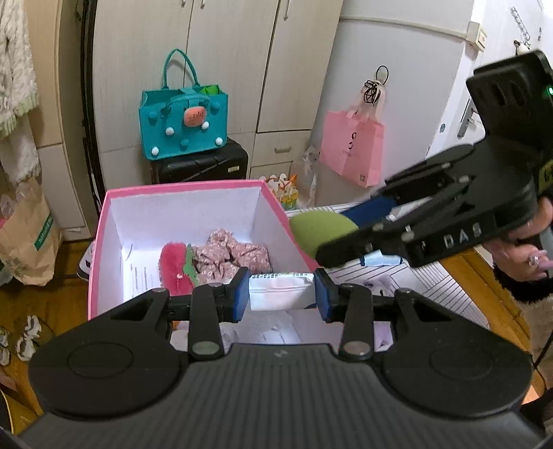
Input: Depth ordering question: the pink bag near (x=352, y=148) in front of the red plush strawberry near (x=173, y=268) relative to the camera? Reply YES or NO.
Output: NO.
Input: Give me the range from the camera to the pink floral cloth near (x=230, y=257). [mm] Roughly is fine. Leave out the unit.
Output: 333
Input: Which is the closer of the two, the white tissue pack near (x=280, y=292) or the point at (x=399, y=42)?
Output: white tissue pack near (x=280, y=292)
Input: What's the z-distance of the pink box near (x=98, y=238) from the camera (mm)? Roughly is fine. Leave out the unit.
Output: 207
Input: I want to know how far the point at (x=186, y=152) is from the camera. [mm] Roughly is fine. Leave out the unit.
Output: 831
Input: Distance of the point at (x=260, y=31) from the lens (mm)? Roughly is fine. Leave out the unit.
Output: 856
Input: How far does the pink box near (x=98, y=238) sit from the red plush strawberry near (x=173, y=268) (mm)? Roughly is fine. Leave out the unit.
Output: 95
